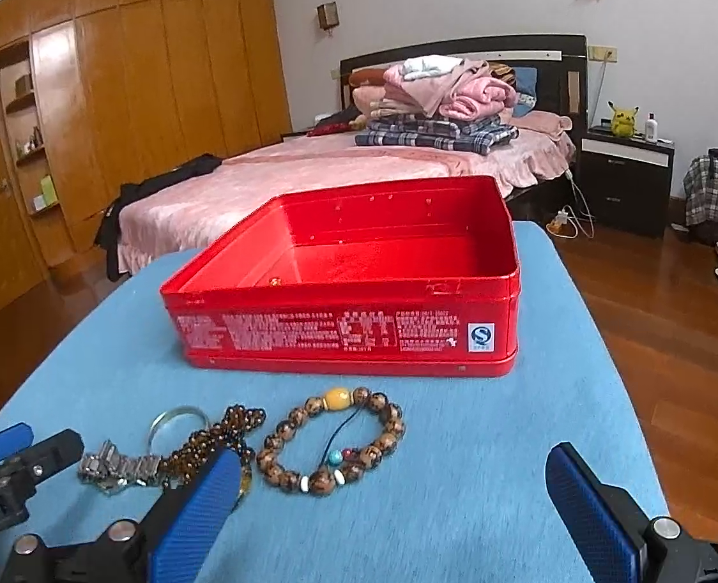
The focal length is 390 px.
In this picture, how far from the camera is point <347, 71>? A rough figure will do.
115 in.
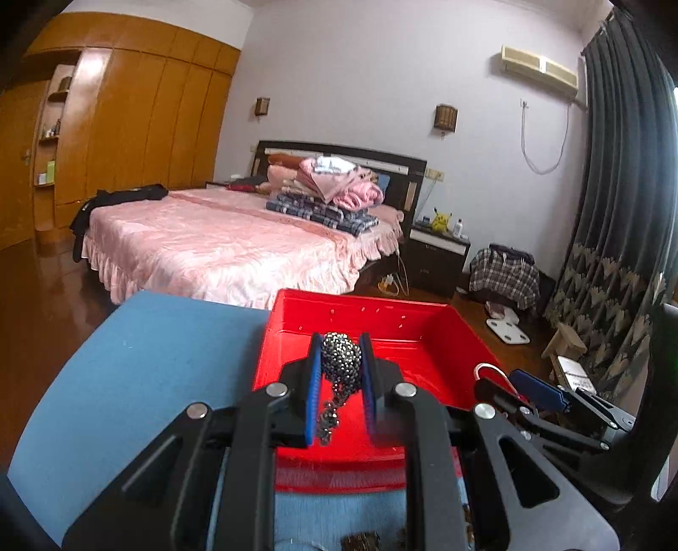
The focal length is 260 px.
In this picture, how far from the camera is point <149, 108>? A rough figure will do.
74 in.
